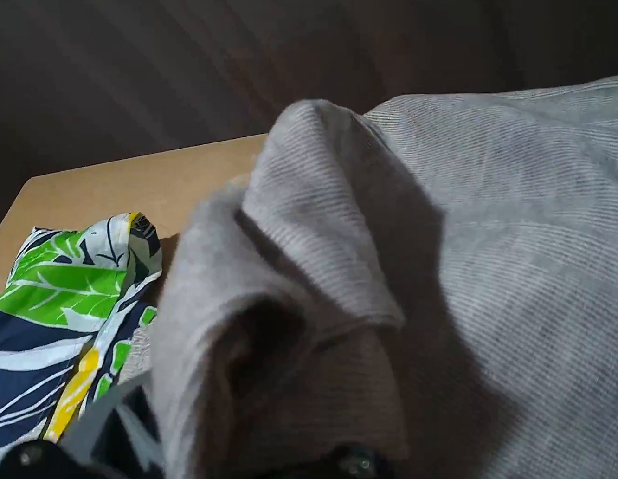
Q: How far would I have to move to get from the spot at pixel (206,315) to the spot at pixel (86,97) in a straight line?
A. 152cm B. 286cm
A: A
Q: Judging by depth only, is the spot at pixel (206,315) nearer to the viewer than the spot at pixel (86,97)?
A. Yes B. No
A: A
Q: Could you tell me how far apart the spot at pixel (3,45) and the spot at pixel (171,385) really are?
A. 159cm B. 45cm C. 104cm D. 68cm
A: A
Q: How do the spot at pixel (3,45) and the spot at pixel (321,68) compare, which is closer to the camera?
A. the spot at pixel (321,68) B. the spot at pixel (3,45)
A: A
